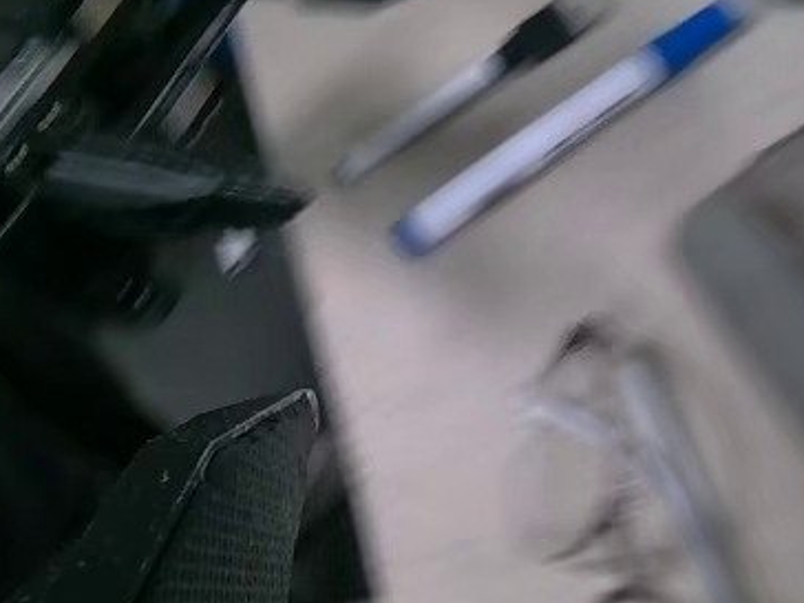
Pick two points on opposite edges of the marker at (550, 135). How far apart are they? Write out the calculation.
Real size ≈ 13.6 cm
Endpoints: (396, 246), (738, 2)
Size in pixels = √((738 - 396)² + (246 - 2)²) = 420 px
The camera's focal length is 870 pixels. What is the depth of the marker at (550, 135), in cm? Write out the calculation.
Depth = focal length × real size / size in pixels = 870 × 13.6 / 420 = 28.2 cm
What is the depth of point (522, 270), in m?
0.267
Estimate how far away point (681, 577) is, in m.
0.190
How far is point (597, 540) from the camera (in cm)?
20.5
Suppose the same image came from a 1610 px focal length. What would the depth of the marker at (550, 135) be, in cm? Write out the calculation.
Depth = focal length × real size / size in pixels = 1610 × 13.6 / 420 = 52.1 cm
